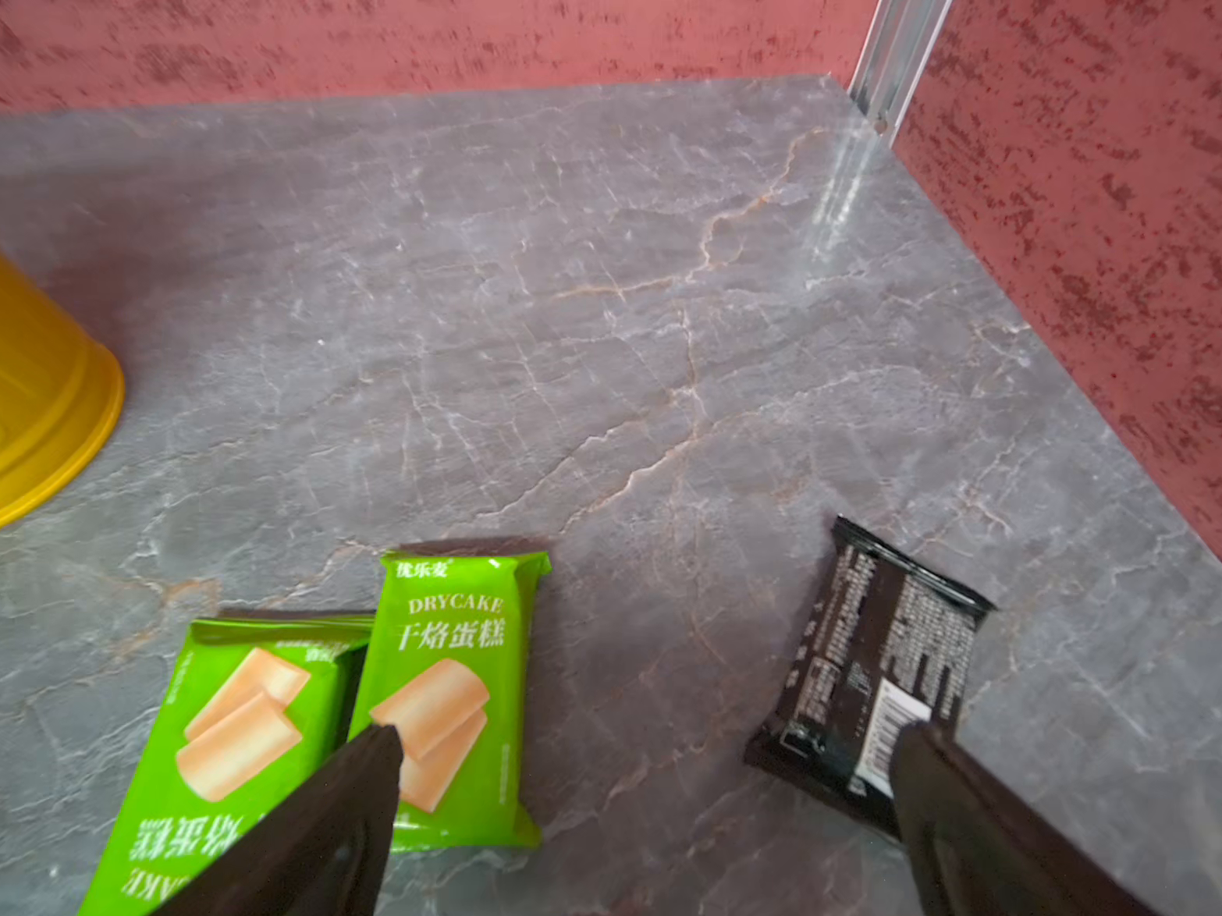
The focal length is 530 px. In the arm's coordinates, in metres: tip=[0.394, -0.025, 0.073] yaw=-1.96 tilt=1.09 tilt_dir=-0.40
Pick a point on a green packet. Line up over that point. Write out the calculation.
Green packet: at (458, 689)
Where the gripper would land: (634, 794)
Error right in the image ≈ -0.048 m
Error up in the image ≈ 0.020 m
Image right, in the arm's axes = (cos(yaw), sin(yaw)) = (cos(-1.96), sin(-1.96)) = (-0.379, -0.925)
Image up, in the arm's axes = (-sin(yaw), cos(yaw)) = (0.925, -0.379)
Move = error right · image right + error up · image up = -0.048 · (-0.379, -0.925) + 0.020 · (0.925, -0.379) = (0.037, 0.037) m
New position = tip + move = (0.394, -0.025) + (0.037, 0.037) = (0.431, 0.012) m
Length of the move = √(0.037² + 0.037²) = 0.052 m
Lined up already (within 0.02 m)? 0.052 ≥ 0.02, so no
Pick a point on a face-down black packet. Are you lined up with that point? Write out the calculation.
Face-down black packet: at (881, 673)
Where the gripper would land: (634, 794)
Error right in the image ≈ 0.071 m
Error up in the image ≈ 0.028 m
Image right, in the arm's axes = (cos(yaw), sin(yaw)) = (cos(-1.96), sin(-1.96)) = (-0.379, -0.925)
Image up, in the arm's axes = (-sin(yaw), cos(yaw)) = (0.925, -0.379)
Move = error right · image right + error up · image up = 0.071 · (-0.379, -0.925) + 0.028 · (0.925, -0.379) = (-0.001, -0.076) m
New position = tip + move = (0.394, -0.025) + (-0.001, -0.076) = (0.393, -0.101) m
Length of the move = √((-0.001)² + (-0.076)²) = 0.076 m
Lined up (within 0.02 m)? 0.076 ≥ 0.02, so no
